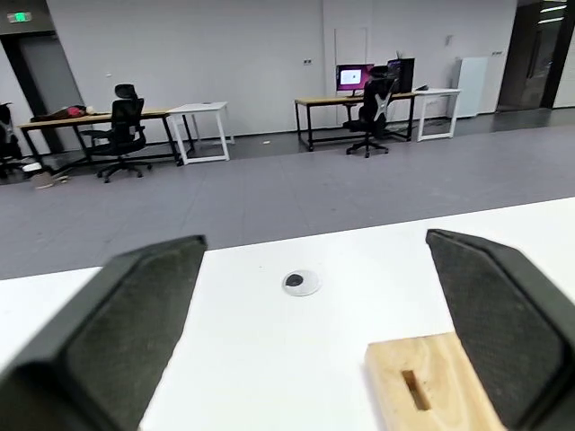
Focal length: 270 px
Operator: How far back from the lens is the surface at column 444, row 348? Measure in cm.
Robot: 27.2
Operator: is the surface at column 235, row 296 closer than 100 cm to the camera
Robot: yes
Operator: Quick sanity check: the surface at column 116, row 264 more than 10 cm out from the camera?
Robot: no
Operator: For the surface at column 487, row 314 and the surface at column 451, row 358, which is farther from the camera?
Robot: surface at column 451, row 358
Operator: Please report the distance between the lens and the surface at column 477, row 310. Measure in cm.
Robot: 7.1
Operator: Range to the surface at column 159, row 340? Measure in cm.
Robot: 7.0
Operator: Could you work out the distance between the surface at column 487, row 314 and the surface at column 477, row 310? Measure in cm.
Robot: 0.4
